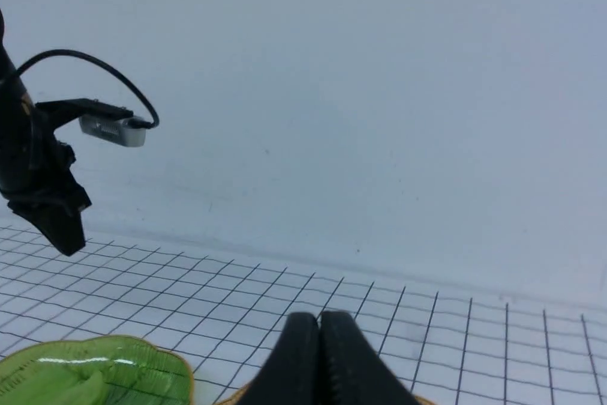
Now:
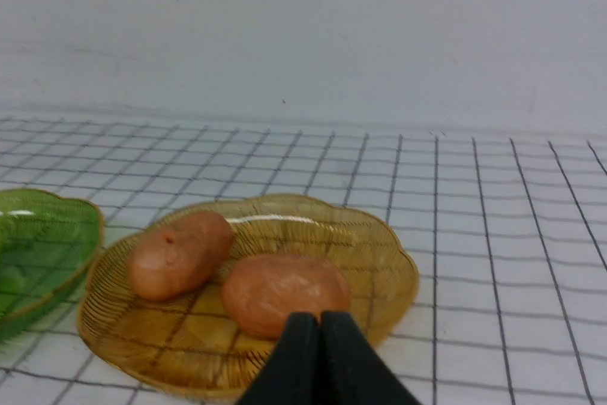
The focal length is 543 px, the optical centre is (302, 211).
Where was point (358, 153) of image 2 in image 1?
[429, 316]
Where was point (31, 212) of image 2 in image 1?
[130, 361]
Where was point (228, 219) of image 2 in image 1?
hidden
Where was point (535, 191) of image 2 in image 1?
[606, 386]
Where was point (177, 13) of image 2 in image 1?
[271, 170]
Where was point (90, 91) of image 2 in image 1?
[186, 225]
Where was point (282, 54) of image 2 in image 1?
[362, 213]
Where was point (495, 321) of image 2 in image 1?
out of view
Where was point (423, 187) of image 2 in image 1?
[492, 368]
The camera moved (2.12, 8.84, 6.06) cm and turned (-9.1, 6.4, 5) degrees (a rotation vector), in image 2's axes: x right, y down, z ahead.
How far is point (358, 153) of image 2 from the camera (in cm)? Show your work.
Match in image 1: (429, 316)
Lens distortion: small
With the camera's turn undone = (429, 316) rotated by (9.1, -6.4, -5) degrees = (369, 219)
Parallax in y = 219 - 153 = 66 px
Pixels from centre = 219 - 211 = 8 px
Depth = (focal length * move down - pixels from centre * move ahead) / parallax = (543 * 8.84 - 8 * 6.06) / 66 = (4800.12 - 48.48) / 66 = 4751.64 / 66 = 72.0 cm
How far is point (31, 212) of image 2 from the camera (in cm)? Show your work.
Match in image 1: (130, 361)
Lens distortion: small
With the camera's turn undone = (130, 361) rotated by (9.1, -6.4, -5) degrees = (78, 293)
Parallax in y = 293 - 212 = 81 px
Pixels from centre = 293 - 211 = 82 px
Depth = (focal length * move down - pixels from centre * move ahead) / parallax = (543 * 8.84 - 82 * 6.06) / 81 = (4800.12 - 496.92) / 81 = 4303.2 / 81 = 53.1 cm
